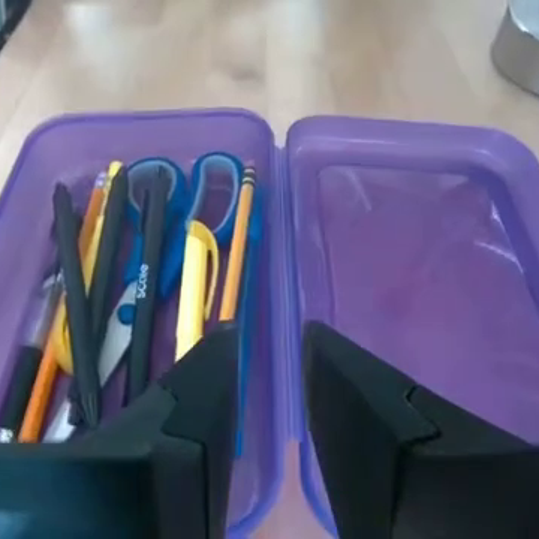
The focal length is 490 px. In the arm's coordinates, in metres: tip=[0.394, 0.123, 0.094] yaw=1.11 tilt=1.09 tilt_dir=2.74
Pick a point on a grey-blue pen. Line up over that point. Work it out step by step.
Grey-blue pen: at (147, 285)
Spot straight below the gripper: (284, 485)
Gap right in the picture ≈ -0.057 m
Gap up in the picture ≈ 0.086 m
Picture right, in the arm's axes = (cos(yaw), sin(yaw)) = (cos(1.11), sin(1.11)) = (0.445, 0.896)
Picture up, in the arm's axes = (-sin(yaw), cos(yaw)) = (-0.896, 0.445)
Move = gap right · picture right + gap up · picture up = -0.057 · (0.445, 0.896) + 0.086 · (-0.896, 0.445) = (-0.102, -0.013) m
New position = tip + move = (0.394, 0.123) + (-0.102, -0.013) = (0.292, 0.110) m
Distance to move = √((-0.102)² + (-0.013)²) = 0.103 m
Lined up before the move (within 0.02 m)? 0.103 ≥ 0.02, so no
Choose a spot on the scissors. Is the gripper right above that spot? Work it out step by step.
Scissors: at (174, 183)
Spot straight below the gripper: (284, 485)
Gap right in the picture ≈ -0.050 m
Gap up in the picture ≈ 0.158 m
Picture right, in the arm's axes = (cos(yaw), sin(yaw)) = (cos(1.11), sin(1.11)) = (0.445, 0.896)
Picture up, in the arm's axes = (-sin(yaw), cos(yaw)) = (-0.896, 0.445)
Move = gap right · picture right + gap up · picture up = -0.050 · (0.445, 0.896) + 0.158 · (-0.896, 0.445) = (-0.164, 0.026) m
New position = tip + move = (0.394, 0.123) + (-0.164, 0.026) = (0.230, 0.149) m
Distance to move = √((-0.164)² + 0.026²) = 0.166 m
Lined up (within 0.02 m)? 0.166 ≥ 0.02, so no
